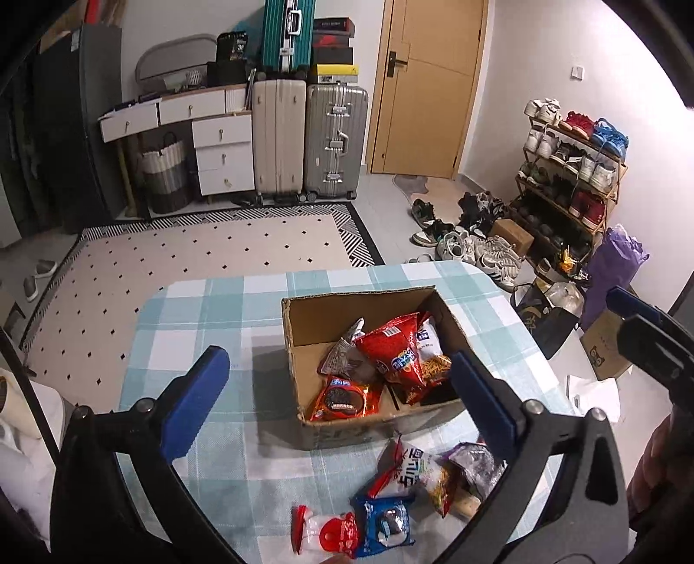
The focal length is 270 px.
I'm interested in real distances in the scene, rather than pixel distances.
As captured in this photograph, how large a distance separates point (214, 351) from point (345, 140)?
177.9 centimetres

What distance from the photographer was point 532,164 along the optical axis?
1491 mm

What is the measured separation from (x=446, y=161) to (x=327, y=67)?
1787 mm

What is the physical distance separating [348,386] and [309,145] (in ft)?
5.28

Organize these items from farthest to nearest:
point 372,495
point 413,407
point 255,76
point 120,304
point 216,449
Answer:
1. point 255,76
2. point 120,304
3. point 413,407
4. point 216,449
5. point 372,495

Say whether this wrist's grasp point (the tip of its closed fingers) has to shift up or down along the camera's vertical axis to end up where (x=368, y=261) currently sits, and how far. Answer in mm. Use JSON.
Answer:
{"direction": "up", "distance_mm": 99}

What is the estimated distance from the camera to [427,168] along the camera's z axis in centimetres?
263.0

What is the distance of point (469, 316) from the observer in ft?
1.70

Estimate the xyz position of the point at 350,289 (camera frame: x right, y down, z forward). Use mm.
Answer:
(21, 33, 548)

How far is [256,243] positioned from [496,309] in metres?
1.38

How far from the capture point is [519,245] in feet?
4.91

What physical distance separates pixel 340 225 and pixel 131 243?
60.23 inches

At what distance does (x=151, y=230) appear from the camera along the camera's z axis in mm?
1587

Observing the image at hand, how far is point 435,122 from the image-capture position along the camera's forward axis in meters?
2.30

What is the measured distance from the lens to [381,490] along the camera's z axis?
240 mm

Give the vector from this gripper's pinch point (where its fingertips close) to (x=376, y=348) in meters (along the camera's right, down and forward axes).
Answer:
(0.047, 0.064, 0.209)

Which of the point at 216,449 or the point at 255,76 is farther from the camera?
the point at 255,76

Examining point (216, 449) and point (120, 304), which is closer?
point (216, 449)

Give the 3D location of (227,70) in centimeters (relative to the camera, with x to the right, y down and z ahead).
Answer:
(-71.4, -128.1, 121.0)

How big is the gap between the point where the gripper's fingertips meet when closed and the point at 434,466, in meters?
0.26

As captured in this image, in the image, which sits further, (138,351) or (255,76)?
(255,76)

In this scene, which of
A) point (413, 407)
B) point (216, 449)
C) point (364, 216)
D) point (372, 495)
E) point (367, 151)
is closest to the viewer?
point (372, 495)

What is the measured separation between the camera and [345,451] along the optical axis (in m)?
0.30

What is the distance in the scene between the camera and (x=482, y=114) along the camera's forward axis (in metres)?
2.23

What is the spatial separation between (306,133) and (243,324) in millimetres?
1493

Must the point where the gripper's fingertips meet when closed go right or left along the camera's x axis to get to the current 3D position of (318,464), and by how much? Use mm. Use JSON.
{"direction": "left", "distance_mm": 29}

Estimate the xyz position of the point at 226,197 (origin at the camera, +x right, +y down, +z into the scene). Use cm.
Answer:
(-87.4, -57.5, 185.6)
